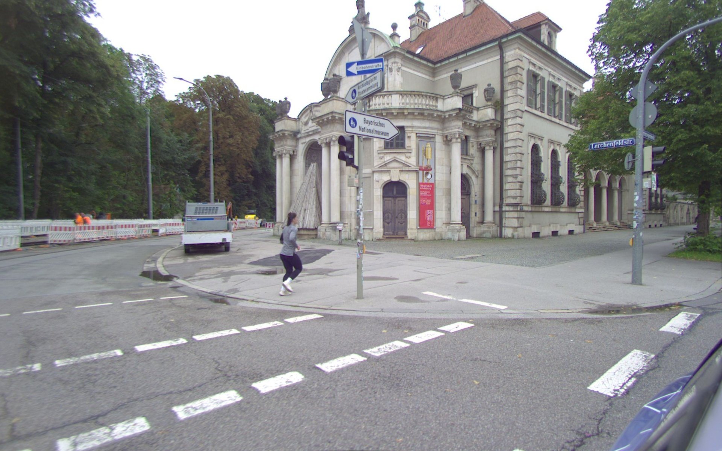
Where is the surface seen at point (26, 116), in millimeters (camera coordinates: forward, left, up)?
(27002, 23818, 7281)

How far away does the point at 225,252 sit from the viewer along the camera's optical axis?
57.2ft

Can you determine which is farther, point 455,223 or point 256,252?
point 455,223

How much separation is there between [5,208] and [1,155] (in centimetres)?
998

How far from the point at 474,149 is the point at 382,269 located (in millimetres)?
15623

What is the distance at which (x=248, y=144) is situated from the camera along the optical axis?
2205 inches

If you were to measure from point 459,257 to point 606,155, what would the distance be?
7.89 metres

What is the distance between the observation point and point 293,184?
27.0m

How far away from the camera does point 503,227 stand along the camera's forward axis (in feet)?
77.5

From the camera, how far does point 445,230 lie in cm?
2174

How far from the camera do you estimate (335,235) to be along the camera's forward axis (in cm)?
2167

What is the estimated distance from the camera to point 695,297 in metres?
7.50

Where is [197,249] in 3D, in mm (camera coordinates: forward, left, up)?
(18769, 7991, -1381)

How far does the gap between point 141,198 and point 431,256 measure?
3689cm

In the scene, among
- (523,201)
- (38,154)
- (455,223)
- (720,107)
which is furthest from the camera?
(38,154)

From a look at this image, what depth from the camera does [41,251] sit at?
16.8 meters

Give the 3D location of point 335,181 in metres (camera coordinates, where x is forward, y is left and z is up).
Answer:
(21.96, 1.21, 2.25)

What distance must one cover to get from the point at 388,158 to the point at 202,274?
1295 cm

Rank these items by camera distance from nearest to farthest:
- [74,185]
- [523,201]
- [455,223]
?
[455,223] < [523,201] < [74,185]

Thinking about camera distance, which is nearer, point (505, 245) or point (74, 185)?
point (505, 245)

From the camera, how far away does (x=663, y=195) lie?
48.2 m

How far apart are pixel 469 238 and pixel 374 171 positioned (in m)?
6.77

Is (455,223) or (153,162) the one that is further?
(153,162)
